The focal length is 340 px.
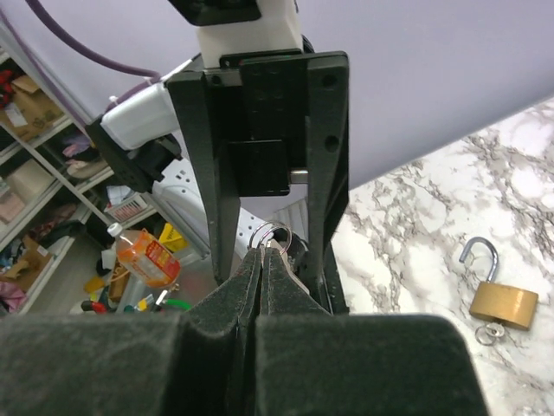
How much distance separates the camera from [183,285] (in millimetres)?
847

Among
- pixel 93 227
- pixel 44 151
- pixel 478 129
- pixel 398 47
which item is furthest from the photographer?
pixel 93 227

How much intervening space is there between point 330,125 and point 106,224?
264.0 cm

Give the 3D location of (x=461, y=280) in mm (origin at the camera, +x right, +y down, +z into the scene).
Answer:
(269, 104, 497)

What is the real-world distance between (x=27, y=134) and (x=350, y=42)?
2210 millimetres

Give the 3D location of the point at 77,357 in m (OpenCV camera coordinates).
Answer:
(-0.019, 0.014, 0.031)

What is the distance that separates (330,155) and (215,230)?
78 millimetres

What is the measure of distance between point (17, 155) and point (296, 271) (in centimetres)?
250.2

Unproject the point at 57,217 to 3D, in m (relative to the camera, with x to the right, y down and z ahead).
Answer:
(-1.683, 0.055, 2.555)

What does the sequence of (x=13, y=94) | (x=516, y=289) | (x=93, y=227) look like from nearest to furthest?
1. (x=516, y=289)
2. (x=13, y=94)
3. (x=93, y=227)

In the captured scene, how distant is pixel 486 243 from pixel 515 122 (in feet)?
1.140

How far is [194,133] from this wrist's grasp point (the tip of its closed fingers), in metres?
0.087

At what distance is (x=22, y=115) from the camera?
198.9 centimetres

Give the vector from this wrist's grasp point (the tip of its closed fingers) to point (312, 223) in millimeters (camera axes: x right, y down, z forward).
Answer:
(24, -12, 39)

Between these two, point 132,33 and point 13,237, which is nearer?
point 132,33

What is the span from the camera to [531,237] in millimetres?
489

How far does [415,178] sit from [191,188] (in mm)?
460

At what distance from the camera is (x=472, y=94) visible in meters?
0.721

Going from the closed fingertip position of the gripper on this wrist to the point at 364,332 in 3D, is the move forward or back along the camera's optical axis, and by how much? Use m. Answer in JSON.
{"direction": "back", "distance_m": 0.116}

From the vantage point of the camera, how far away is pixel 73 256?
2.516 meters

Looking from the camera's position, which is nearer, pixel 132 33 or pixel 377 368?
pixel 377 368

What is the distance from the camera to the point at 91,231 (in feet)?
8.722

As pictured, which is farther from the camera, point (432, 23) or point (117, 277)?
point (117, 277)

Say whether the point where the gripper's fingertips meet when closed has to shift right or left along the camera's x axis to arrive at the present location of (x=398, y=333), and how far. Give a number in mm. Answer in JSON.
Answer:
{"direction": "right", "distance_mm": 18}

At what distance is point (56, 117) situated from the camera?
208.4 centimetres

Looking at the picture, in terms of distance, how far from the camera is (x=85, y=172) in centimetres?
231.6

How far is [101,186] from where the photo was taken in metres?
2.462
